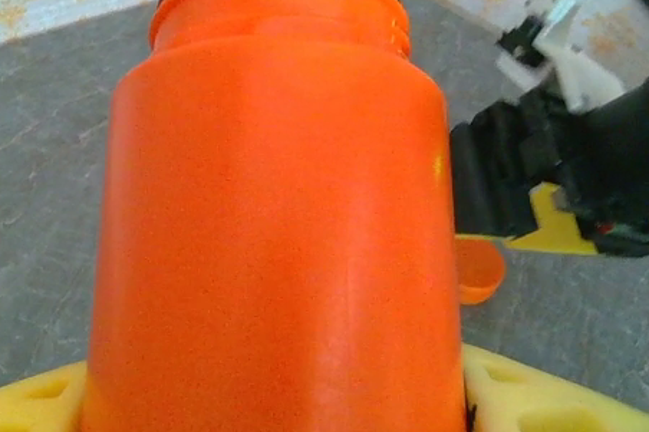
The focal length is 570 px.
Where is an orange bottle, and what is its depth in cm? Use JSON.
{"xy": [274, 365], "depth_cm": 5.9}
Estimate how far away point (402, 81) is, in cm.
7.2
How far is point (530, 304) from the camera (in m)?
0.375
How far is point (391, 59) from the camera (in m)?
0.072
